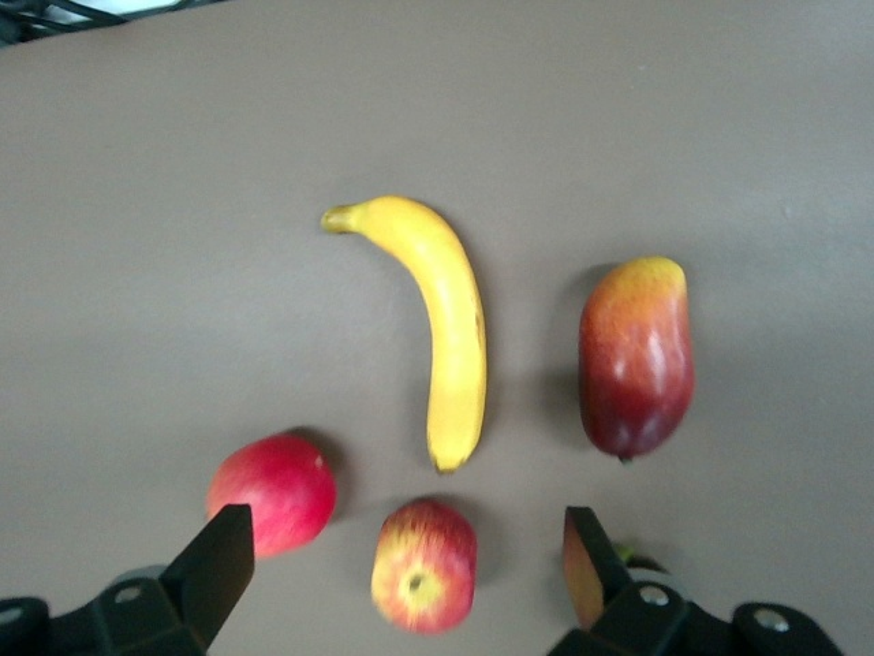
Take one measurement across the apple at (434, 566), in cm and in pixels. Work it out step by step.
Actual size: about 6.2 cm
Opposite edges: (374, 561), (476, 570)
Size in pixels = sqrt((476 - 374)^2 + (570 - 561)^2) = 102 px
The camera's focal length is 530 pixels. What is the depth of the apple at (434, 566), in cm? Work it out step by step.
Depth = focal length * actual size / size in pixels = 530 * 6.2 / 102 = 32.2 cm
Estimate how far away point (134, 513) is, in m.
0.40
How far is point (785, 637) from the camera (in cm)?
9.1
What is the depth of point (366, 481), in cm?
37.8
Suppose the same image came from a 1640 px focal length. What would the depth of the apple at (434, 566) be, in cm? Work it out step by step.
Depth = focal length * actual size / size in pixels = 1640 * 6.2 / 102 = 99.7 cm
